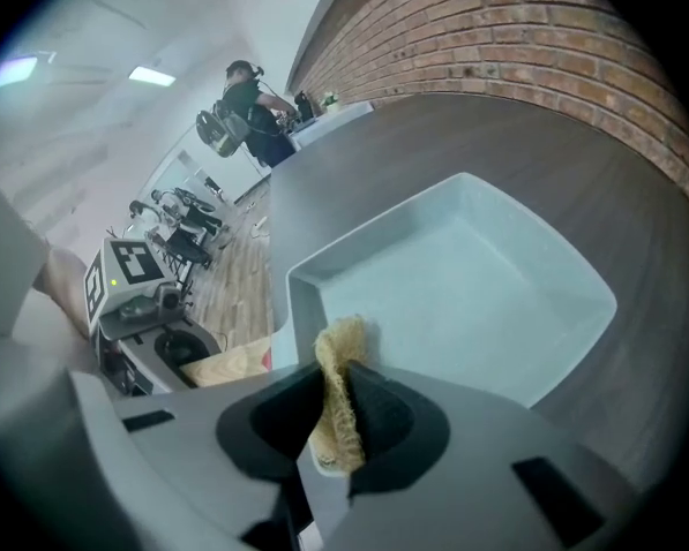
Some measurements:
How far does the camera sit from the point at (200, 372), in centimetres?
11.9 centimetres.
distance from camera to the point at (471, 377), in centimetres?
8.8 centimetres.
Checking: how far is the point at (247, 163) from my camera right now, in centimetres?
315.8 centimetres.
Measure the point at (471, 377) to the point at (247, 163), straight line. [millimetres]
4590 millimetres.
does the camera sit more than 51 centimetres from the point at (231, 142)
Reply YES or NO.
YES.
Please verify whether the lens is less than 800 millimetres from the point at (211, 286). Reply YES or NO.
NO.
